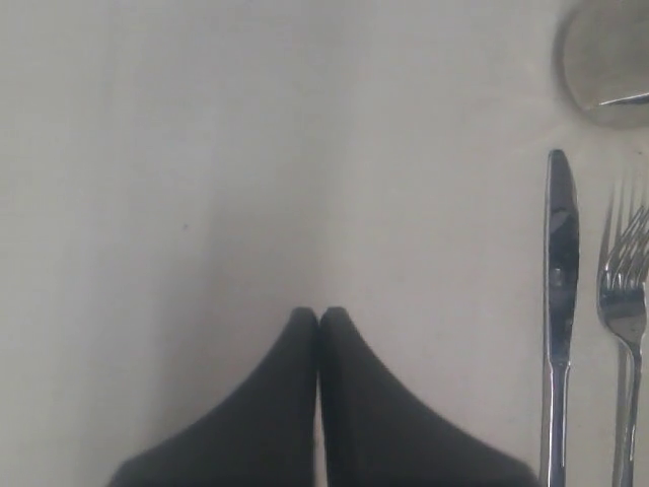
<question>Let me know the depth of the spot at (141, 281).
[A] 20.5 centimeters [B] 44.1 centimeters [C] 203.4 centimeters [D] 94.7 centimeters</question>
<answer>[A] 20.5 centimeters</answer>
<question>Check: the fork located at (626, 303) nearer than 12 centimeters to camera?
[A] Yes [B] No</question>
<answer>[B] No</answer>
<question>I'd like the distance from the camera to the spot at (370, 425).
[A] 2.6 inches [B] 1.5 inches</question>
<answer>[A] 2.6 inches</answer>
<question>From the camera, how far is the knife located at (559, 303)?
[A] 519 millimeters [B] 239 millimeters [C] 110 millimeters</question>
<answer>[B] 239 millimeters</answer>
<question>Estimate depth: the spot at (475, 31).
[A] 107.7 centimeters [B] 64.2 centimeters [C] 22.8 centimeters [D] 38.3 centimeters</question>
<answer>[C] 22.8 centimeters</answer>
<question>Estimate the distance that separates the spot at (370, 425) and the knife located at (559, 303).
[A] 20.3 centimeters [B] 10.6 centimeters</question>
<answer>[A] 20.3 centimeters</answer>
